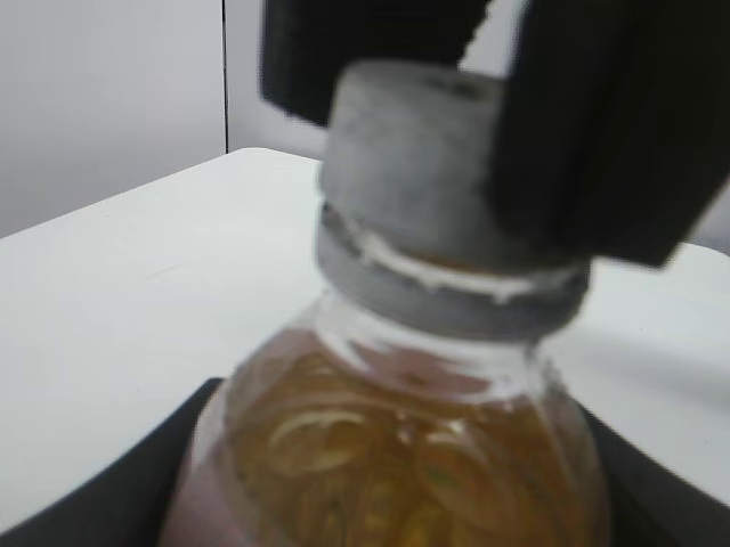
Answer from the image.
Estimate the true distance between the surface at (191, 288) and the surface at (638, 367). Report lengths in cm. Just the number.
27.1
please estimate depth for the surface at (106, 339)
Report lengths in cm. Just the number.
30.3
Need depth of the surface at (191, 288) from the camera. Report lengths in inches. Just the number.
13.9
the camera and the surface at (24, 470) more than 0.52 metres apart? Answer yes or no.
no
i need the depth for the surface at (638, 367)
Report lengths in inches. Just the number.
12.8
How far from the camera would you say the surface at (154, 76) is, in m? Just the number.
0.562
